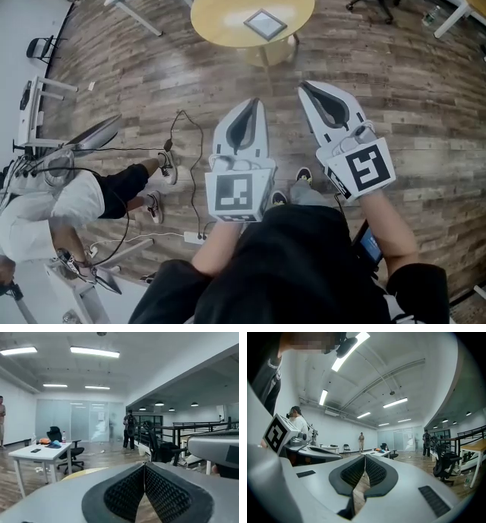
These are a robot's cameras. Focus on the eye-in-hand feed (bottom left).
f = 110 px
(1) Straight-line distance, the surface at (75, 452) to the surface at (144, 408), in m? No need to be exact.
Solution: The direct distance between the surface at (75, 452) and the surface at (144, 408) works out to 5.4 meters.
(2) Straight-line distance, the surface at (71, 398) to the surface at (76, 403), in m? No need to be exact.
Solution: The direct distance between the surface at (71, 398) and the surface at (76, 403) works out to 0.4 meters.
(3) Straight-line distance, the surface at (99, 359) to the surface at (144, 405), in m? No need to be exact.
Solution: The direct distance between the surface at (99, 359) and the surface at (144, 405) works out to 4.1 meters.
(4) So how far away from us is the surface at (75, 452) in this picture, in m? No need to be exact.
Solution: Relative to the camera, the surface at (75, 452) sits at a depth of 2.6 meters.
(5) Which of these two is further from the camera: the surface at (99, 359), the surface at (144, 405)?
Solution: In this photo, of the surface at (99, 359) and the surface at (144, 405), the more distant one is the surface at (144, 405).
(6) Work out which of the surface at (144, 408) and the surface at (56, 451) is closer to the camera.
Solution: Of the surface at (144, 408) and the surface at (56, 451), the camera is closer to the surface at (56, 451).
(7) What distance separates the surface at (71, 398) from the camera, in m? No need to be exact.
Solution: The camera is separated from the surface at (71, 398) by 6.2 meters.
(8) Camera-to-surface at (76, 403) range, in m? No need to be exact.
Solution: The estimated depth of the surface at (76, 403) from the camera is 6.3 meters.
